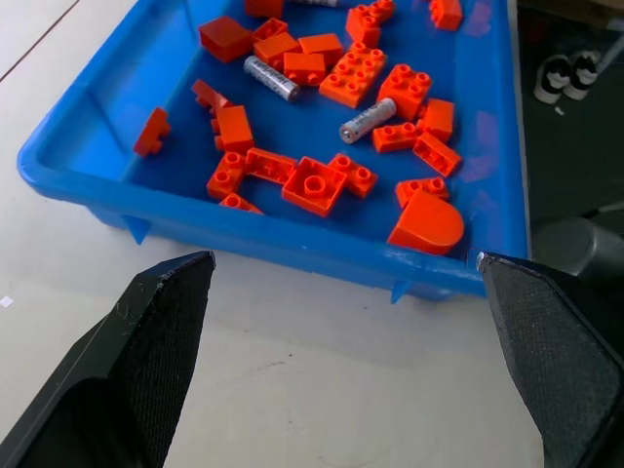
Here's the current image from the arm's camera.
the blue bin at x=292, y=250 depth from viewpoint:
165 mm.
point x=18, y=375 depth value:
175 mm.
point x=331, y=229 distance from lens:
223 mm.
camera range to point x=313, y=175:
234 mm.
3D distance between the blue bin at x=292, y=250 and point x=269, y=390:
72 mm.
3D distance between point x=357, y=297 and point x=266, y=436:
82 mm.
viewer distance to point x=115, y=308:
67 mm.
